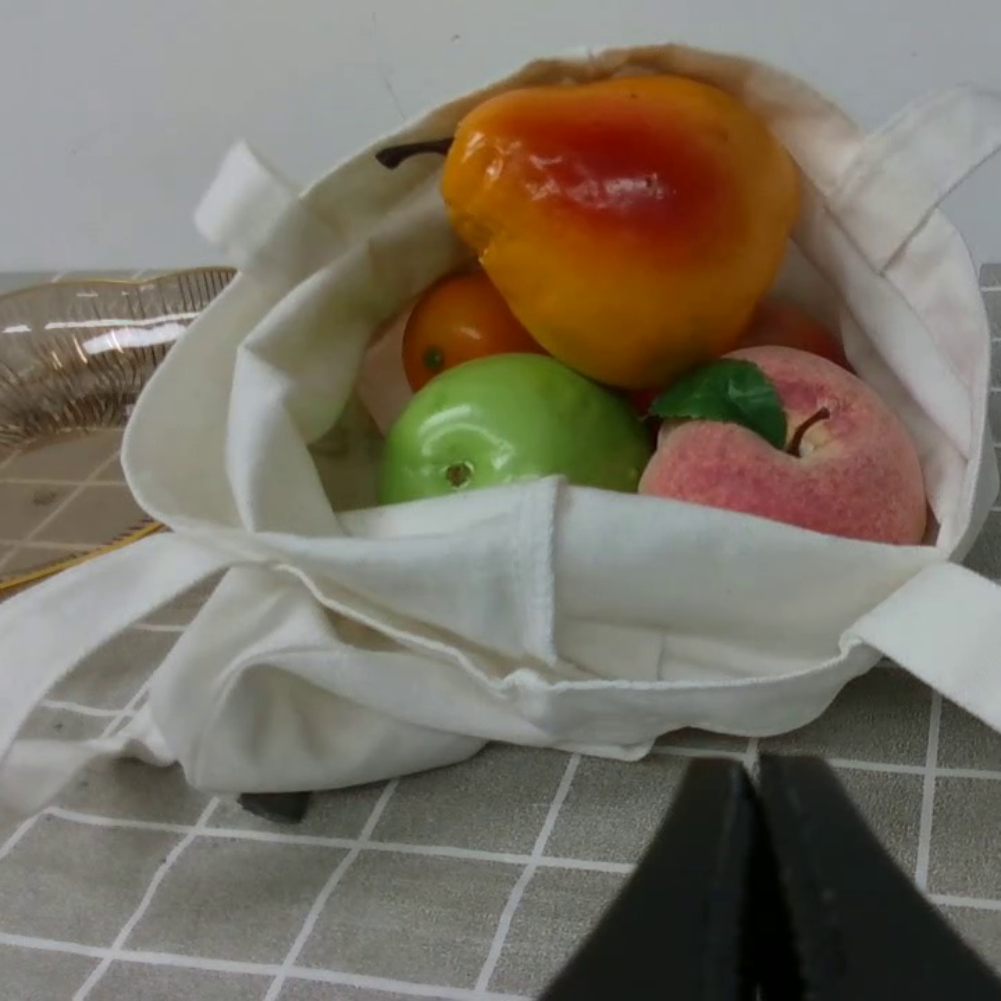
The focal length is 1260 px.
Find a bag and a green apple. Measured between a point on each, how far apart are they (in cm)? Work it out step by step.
Bag: pixel (413, 630), depth ≈ 29.1 cm
Green apple: pixel (512, 421), depth ≈ 30.8 cm
Offset across the image ≈ 5.4 cm
Depth offset = 30.8 - 29.1 = 1.7 cm
Distance = sqrt(offset across the image^2 + depth offset^2) = sqrt(5.4^2 + 1.7^2) = 5.7 cm
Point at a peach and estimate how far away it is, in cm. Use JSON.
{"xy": [839, 484], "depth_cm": 30.4}
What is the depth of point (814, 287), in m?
0.359
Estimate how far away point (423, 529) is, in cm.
29.2
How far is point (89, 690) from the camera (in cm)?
35.1
